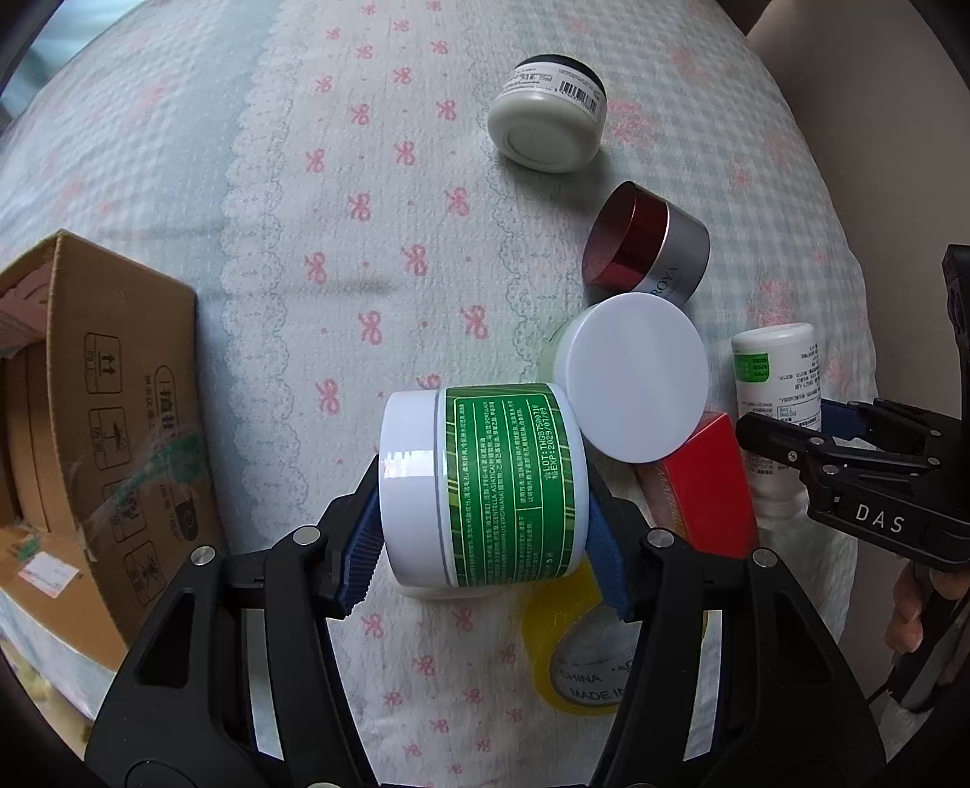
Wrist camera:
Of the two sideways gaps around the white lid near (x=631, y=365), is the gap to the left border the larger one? Yes
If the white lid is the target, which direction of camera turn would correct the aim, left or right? Right
